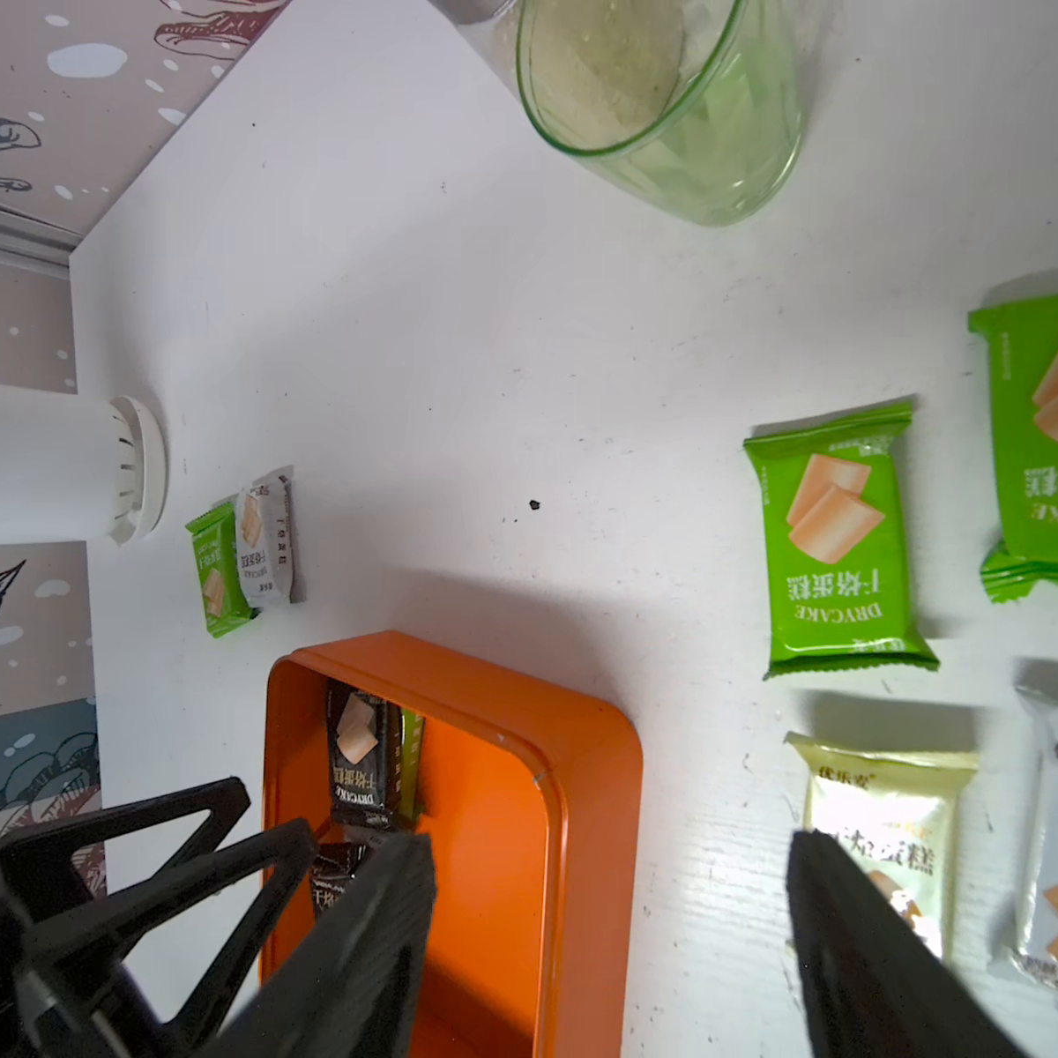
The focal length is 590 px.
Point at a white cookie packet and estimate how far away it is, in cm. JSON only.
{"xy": [264, 501], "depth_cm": 37.9}
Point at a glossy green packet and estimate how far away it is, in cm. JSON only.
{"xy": [823, 468], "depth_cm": 19.2}
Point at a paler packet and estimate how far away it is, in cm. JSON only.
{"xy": [881, 795], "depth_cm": 18.4}
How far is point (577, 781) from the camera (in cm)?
21.0
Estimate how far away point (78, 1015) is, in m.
0.151
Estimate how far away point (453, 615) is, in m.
0.306
